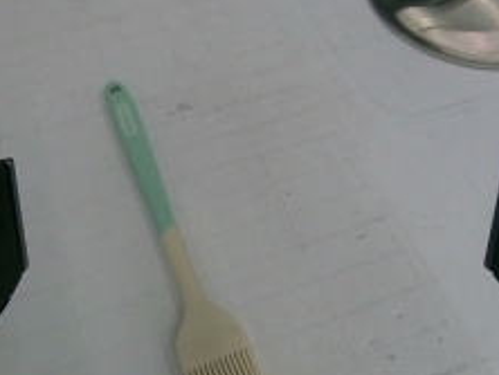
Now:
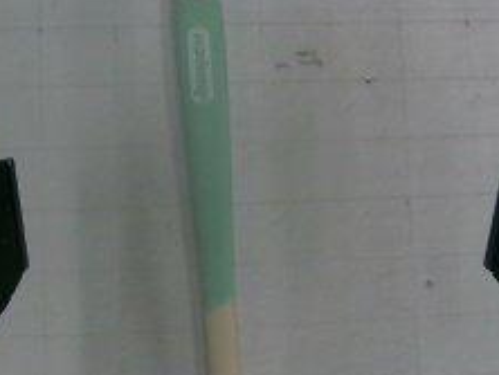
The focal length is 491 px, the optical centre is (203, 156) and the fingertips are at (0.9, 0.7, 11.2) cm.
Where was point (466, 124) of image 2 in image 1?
[277, 114]
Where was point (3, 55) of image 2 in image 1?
[20, 146]
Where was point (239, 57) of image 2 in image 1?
[146, 114]
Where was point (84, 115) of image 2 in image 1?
[69, 162]
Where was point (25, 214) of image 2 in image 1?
[25, 216]
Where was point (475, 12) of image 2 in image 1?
[262, 67]
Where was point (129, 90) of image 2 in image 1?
[91, 143]
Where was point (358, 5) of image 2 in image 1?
[202, 79]
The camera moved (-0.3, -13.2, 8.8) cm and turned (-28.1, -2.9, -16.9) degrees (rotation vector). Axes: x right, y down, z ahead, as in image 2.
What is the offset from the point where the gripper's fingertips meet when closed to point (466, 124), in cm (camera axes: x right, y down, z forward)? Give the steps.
In image 1: (277, 114)
Lens distortion: small
Without the rotation = (277, 114) rotated by (28.1, 2.9, 16.9) degrees = (369, -126)
Disparity in y = -126 - 124 = -250 px
Pixels from centre = -126 - 156 = -282 px
Depth = (focal length * move down - pixels from centre * move ahead) / disparity = (491 * (-13.2) - (-282) * 8.8) / (-250) = (-6481.2 - (-2481.6)) / (-250) = -3999.6 / (-250) = 16.0 cm
Right of the camera = (x - centre x) * depth / focal length = (466 - 203) * 16.0 / 491 = 8.6 cm
Down from the camera = (y - centre y) * depth / focal length = (124 - 156) * 16.0 / 491 = -1.0 cm
From the fingertips = (right, down, depth) - fingertips = (8.6, -1.0, 16.0) - (0.9, 0.7, 11.2) = (7.7, -1.7, 4.8) cm
Between the fingers? no
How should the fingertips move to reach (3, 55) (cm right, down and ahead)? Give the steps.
In image 1: (20, 146)
Lens distortion: small
Without the rotation = (20, 146) rotated by (28.1, 2.9, 16.9) degrees = (71, -175)
Disparity in y = -175 - 55 = -230 px
Pixels from centre = -175 - 156 = -331 px
Depth = (focal length * move down - pixels from centre * move ahead) / disparity = (491 * (-13.2) - (-331) * 8.8) / (-230) = (-6481.2 - (-2912.8)) / (-230) = -3568.4 / (-230) = 15.5 cm
Right of the camera = (x - centre x) * depth / focal length = (3 - 203) * 15.5 / 491 = -6.3 cm
Down from the camera = (y - centre y) * depth / focal length = (55 - 156) * 15.5 / 491 = -3.2 cm
From the fingertips = (right, down, depth) - fingertips = (-6.3, -3.2, 15.5) - (0.9, 0.7, 11.2) = (-7.2, -3.9, 4.3) cm
Between the fingers? no
